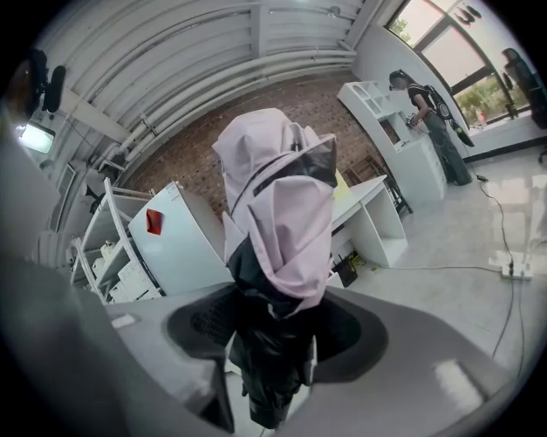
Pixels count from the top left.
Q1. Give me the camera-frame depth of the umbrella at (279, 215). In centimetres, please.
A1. Approximately 5.9 centimetres

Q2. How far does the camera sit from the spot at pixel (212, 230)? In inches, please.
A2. Approximately 35.9 inches

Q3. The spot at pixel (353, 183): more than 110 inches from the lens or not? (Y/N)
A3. N

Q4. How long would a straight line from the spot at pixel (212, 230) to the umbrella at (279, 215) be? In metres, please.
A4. Approximately 0.967 metres

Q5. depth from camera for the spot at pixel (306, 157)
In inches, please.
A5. Approximately 2.4 inches

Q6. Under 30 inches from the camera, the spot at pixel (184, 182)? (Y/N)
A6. N

